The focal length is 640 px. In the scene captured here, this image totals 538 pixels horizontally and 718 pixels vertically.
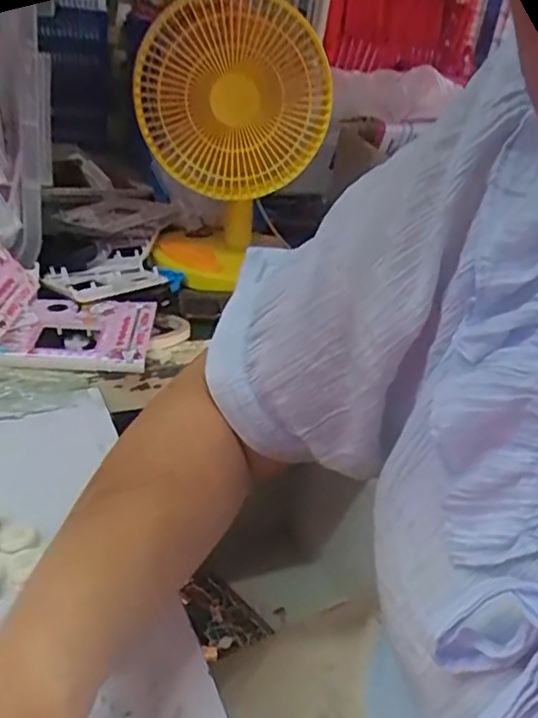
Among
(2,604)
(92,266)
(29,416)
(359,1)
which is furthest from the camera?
(359,1)

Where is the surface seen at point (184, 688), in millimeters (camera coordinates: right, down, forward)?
(-46, 179, 340)

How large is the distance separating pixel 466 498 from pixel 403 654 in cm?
8.9

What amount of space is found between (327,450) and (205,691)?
0.481ft

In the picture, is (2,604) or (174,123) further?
(174,123)

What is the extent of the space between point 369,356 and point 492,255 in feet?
0.25

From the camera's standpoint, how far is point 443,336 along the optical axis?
10.86 inches

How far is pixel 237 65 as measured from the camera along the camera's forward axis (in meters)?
0.69

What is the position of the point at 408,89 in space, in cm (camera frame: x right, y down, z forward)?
(34.6, -66.8, 159.7)

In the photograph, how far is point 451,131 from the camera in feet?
0.88

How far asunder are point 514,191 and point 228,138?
0.55 meters

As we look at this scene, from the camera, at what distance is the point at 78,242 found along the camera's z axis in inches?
32.57

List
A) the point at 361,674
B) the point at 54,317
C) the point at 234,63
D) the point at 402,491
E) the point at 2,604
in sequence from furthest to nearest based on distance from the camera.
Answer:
the point at 234,63
the point at 54,317
the point at 361,674
the point at 2,604
the point at 402,491

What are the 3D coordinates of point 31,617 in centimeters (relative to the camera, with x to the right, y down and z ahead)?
(-9.2, 10.0, 24.3)

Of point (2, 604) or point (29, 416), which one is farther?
point (29, 416)

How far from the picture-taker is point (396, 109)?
1587mm

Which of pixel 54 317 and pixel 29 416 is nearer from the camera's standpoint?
pixel 29 416

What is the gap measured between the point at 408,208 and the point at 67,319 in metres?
0.44

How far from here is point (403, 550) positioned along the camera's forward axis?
0.981 ft

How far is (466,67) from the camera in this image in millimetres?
2294

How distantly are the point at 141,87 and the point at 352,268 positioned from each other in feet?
1.66

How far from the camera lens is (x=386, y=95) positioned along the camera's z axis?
1.58 metres

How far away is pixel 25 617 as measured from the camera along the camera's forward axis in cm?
24.4
